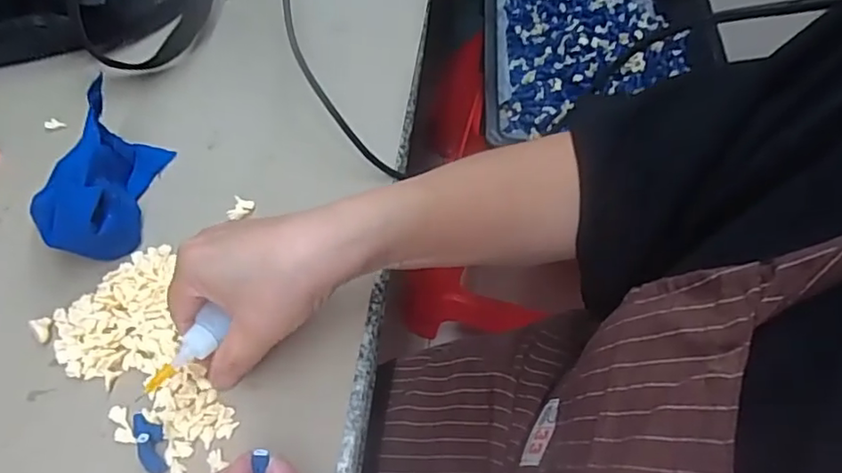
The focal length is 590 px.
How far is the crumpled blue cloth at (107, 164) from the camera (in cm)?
37.8
